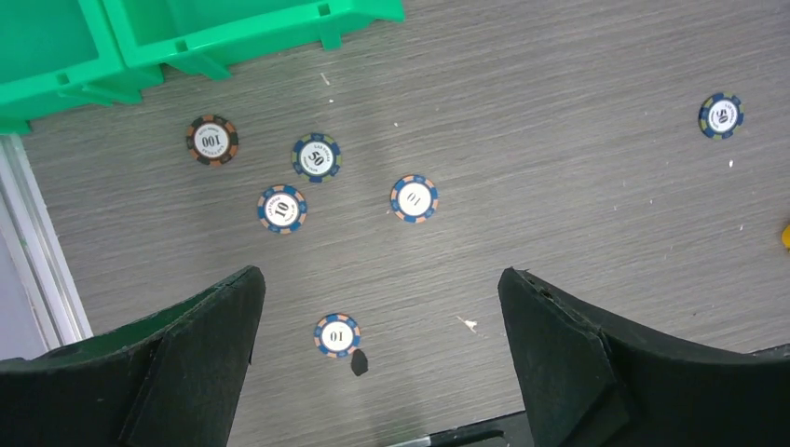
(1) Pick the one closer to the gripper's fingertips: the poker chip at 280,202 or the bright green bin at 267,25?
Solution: The bright green bin.
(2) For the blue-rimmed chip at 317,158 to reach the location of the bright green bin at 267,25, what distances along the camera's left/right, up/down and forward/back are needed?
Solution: 0 in to the left, 3 in up and 4 in back.
